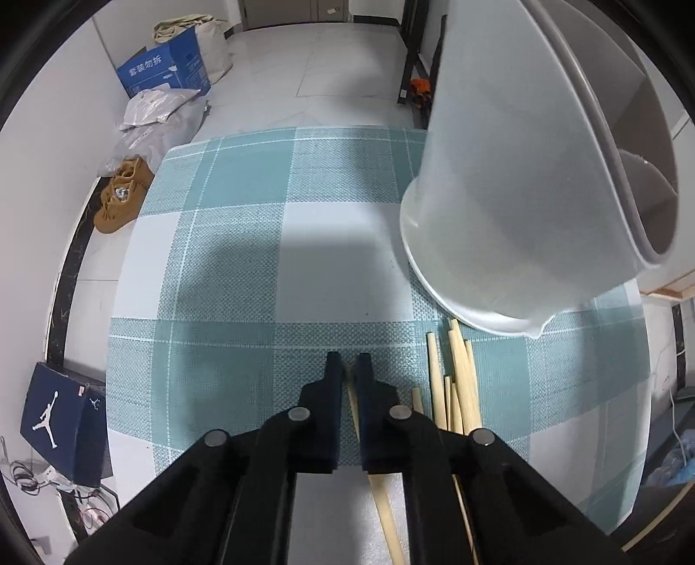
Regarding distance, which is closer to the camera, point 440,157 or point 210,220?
point 440,157

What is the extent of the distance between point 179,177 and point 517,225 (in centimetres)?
20.9

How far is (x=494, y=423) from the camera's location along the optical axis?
0.379 ft

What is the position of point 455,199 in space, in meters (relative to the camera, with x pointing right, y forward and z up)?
(0.038, 0.084, 0.034)

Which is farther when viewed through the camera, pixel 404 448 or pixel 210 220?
pixel 210 220

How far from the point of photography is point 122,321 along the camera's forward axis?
123 millimetres

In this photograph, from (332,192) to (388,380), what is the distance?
11.2 centimetres

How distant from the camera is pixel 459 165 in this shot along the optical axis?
0.073 meters

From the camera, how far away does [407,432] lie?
67mm

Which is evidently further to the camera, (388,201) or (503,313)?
(388,201)

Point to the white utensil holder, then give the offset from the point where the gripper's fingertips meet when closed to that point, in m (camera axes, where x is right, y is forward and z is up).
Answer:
(529, 173), offset (0.046, -0.081, 0.065)

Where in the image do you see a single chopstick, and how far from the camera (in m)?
(378, 499), 0.103 m

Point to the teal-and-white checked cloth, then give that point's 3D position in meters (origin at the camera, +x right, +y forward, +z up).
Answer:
[243, 260], at (-0.056, 0.139, 0.020)

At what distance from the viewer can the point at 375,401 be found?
85mm

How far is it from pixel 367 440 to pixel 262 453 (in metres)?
0.030

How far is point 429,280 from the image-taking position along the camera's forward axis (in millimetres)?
125

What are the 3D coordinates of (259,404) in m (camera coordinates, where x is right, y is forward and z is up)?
(-0.042, 0.116, -0.051)

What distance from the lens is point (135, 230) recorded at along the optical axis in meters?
0.143

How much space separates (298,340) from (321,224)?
6.6 centimetres

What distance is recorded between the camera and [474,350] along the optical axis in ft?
0.420
